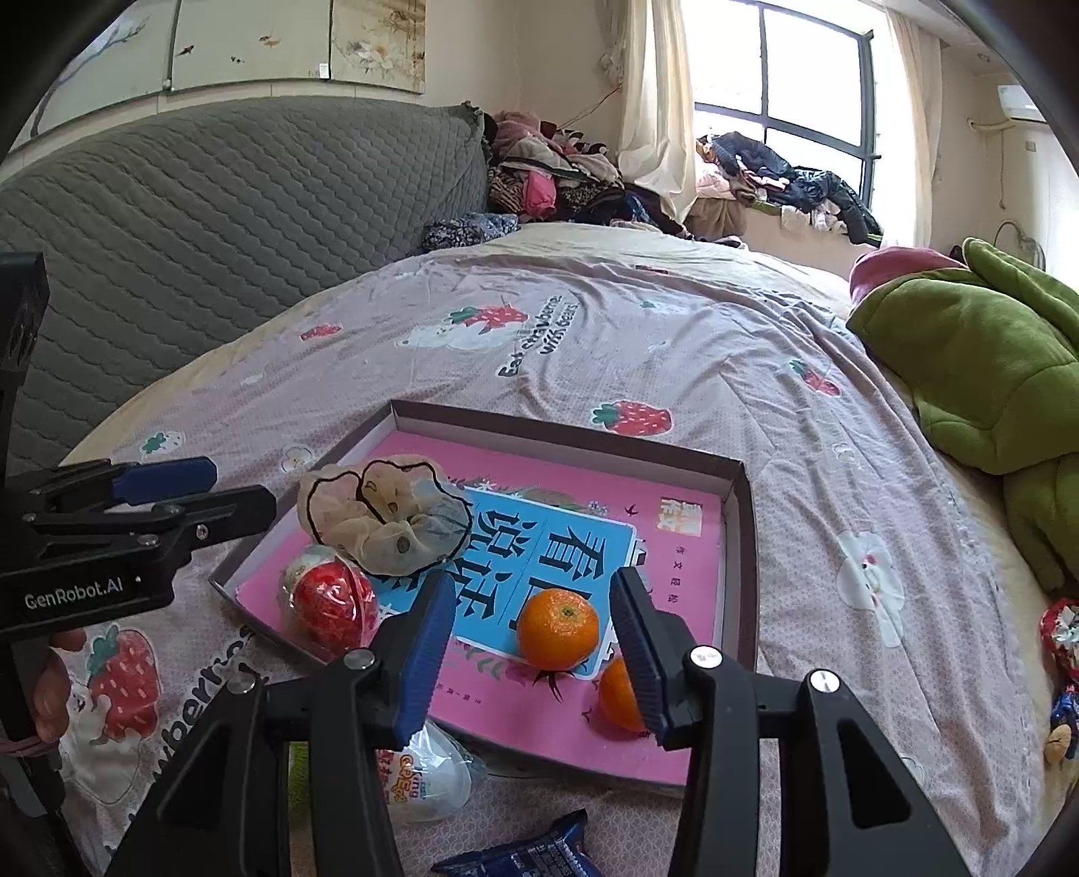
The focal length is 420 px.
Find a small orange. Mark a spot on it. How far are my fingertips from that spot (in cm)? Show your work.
Where the fingertips would meet: at (539, 586), depth ≈ 12.9 cm
Small orange: at (556, 623), depth ≈ 18.4 cm
Forward = object depth - fingertip depth = 18.4 - 12.9 = 5.5 cm
Right of the fingertips ≈ 0.9 cm
Down from the fingertips ≈ 3.3 cm
Distance = √(forward² + right² + down²) = √(5.5² + 0.9² + 3.3²) = 6.5 cm
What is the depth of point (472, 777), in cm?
12.2
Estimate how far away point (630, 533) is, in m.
0.27
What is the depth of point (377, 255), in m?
0.99
